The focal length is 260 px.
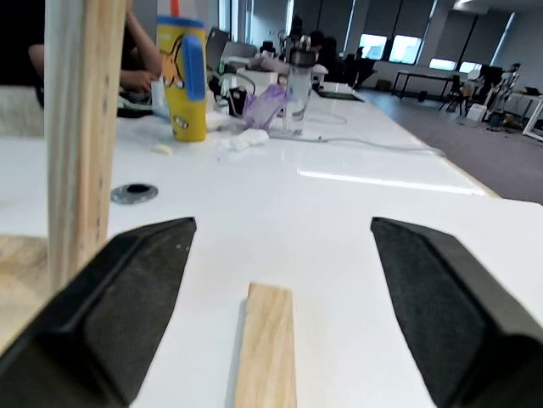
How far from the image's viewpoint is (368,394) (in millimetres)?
162

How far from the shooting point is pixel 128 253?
0.209ft

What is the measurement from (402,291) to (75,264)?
18.3 cm

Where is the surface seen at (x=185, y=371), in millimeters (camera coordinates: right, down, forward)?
(-56, 97, 162)

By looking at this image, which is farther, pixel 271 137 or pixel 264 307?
pixel 271 137

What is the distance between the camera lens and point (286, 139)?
2.076 feet

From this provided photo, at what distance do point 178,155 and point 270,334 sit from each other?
15.92 inches

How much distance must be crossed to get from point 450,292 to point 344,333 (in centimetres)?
15.6

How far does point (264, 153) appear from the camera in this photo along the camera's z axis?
53.2 cm

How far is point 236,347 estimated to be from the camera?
0.587 ft

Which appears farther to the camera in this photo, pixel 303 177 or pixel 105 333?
pixel 303 177

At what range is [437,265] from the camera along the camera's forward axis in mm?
63

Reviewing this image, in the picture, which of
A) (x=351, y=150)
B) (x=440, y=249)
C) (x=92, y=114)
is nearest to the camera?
(x=440, y=249)

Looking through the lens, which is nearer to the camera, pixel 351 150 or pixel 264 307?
pixel 264 307

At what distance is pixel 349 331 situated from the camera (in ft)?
0.649

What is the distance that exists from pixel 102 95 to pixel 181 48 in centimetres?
40.4

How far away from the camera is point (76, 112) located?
0.412 feet

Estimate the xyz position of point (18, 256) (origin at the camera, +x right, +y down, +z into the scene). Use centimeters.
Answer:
(-19.9, 3.0, 19.7)

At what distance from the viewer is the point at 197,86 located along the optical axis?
0.460 meters

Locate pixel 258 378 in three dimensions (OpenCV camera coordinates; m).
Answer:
(-0.009, 0.090, 0.144)

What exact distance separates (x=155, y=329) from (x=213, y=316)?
134mm

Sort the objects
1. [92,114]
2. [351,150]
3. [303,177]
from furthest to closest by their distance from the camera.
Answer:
1. [351,150]
2. [303,177]
3. [92,114]

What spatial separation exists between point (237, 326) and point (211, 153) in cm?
38.6
